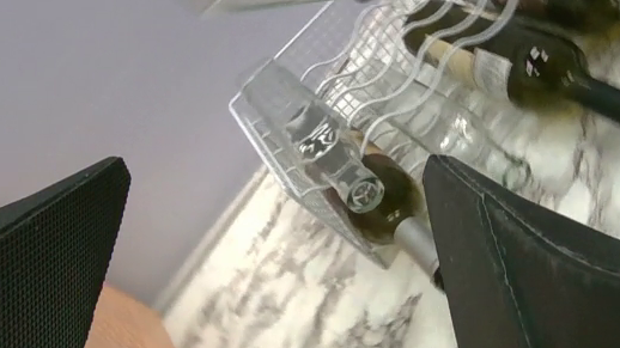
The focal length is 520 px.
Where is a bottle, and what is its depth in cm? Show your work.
Pixel: (526, 66)
Edges: (527, 106), (551, 34)
Size in pixels = √((551 - 527)² + (106 - 34)²) = 76 px
Real size ≈ 6.6 cm
Distance from the camera = focal length × real size / size in pixels = 520 × 6.6 / 76 = 45.2 cm
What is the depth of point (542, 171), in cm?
44.8
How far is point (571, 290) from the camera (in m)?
0.072
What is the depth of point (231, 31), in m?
0.722
